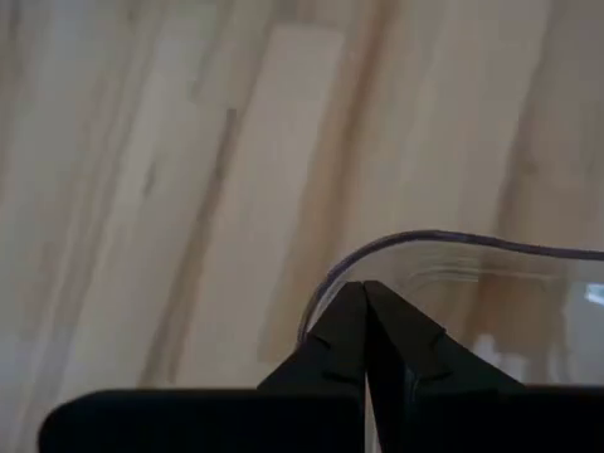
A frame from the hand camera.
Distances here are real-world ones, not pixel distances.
**Question:** what is distance between the spot at (254, 38) and the spot at (506, 35)
Reply in plain English.
**Answer:** Roughly 13 cm in a straight line.

**Question:** How far off is the spot at (38, 112) from whoever took this picture? Reply in plain English.
**Answer:** Roughly 27 cm.

**Question:** Please compare the spot at (254, 38) and the spot at (506, 35) and say which is nearer to the camera. Reply in plain English.
**Answer:** The spot at (506, 35).

**Question:** I need the actual distance from the spot at (253, 125) to the spot at (373, 210), not the on-screen one. Reply in plain English.
**Answer:** They're about 8 cm apart.

